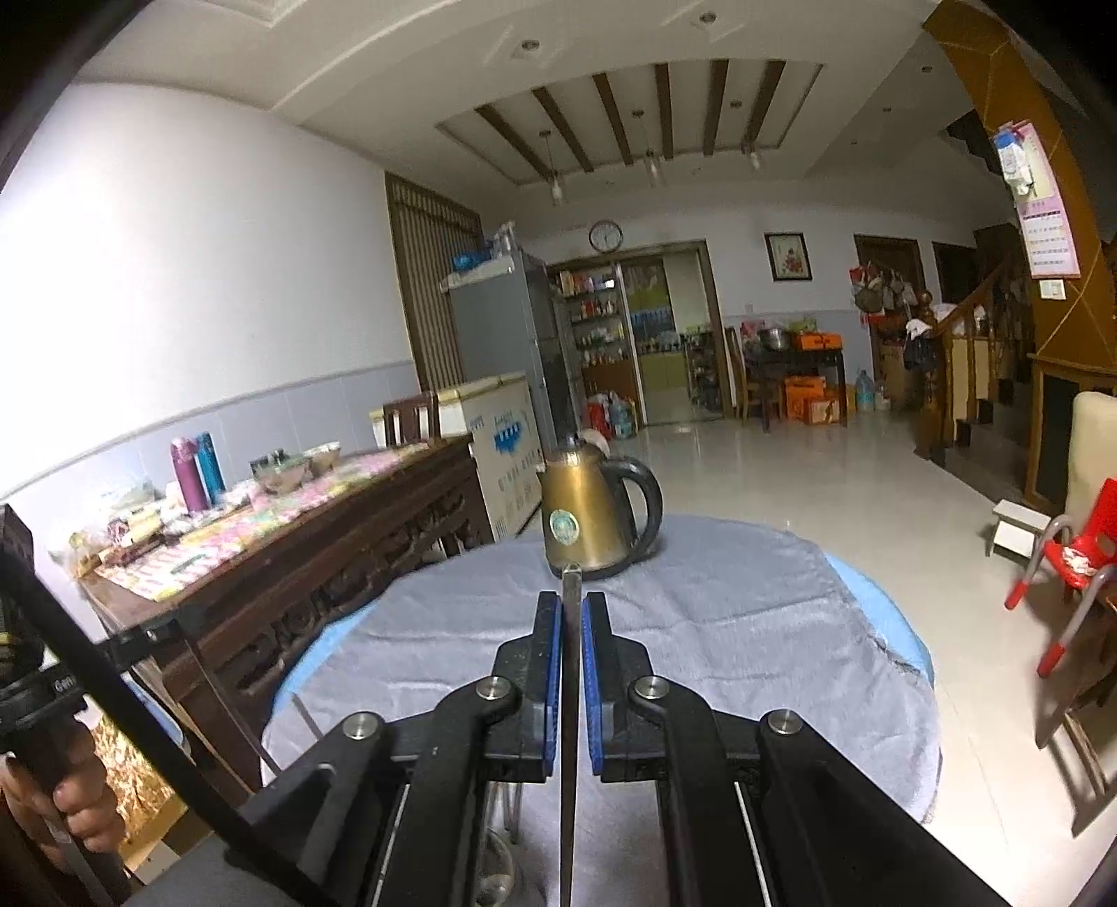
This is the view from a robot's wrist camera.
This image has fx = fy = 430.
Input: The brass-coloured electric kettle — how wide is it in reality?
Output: 0.196m
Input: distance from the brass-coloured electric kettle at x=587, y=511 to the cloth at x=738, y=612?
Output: 0.277m
